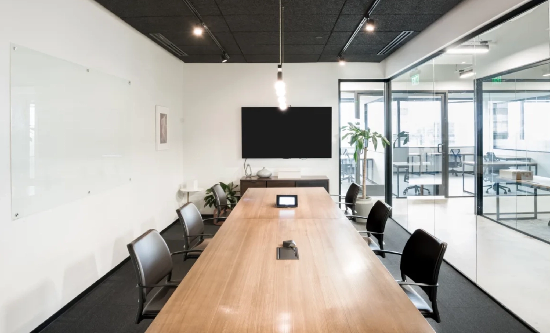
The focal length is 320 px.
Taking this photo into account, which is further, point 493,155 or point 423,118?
point 423,118

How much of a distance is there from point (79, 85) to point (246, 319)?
285cm

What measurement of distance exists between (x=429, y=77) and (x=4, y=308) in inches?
202

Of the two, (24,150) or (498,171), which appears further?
(498,171)

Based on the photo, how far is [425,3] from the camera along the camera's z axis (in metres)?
3.40

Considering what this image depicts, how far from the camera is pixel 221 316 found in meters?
1.37

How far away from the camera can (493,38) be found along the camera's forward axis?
3053mm

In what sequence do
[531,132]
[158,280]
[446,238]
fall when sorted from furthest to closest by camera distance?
[446,238] > [531,132] > [158,280]

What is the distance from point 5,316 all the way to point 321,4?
3910mm

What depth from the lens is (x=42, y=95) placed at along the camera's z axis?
2.60 m

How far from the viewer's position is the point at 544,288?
2.46 metres

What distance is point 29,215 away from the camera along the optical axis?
98.0 inches

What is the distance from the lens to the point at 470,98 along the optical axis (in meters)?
3.45

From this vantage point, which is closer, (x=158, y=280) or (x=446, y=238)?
(x=158, y=280)

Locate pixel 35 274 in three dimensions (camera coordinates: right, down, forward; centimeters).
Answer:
(-193, 88, 255)

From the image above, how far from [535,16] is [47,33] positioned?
4020mm

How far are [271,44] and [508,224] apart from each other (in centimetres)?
385

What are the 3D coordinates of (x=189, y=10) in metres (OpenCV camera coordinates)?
(-0.96, -1.75, 3.53)

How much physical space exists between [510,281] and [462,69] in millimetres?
2261

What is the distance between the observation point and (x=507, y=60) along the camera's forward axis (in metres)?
2.82

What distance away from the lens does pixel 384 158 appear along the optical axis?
20.3 feet

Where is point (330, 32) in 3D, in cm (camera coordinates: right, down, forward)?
(77, -185, 437)

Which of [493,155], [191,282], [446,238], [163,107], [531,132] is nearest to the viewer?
[191,282]
